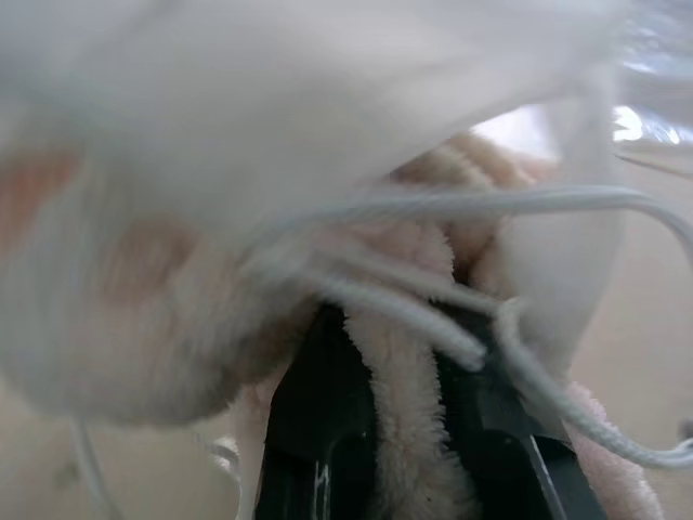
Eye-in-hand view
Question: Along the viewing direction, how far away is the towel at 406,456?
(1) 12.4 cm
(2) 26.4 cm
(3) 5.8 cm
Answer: (3)

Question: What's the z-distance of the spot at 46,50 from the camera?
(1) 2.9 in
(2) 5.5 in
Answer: (2)

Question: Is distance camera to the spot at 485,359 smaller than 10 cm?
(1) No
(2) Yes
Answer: (2)

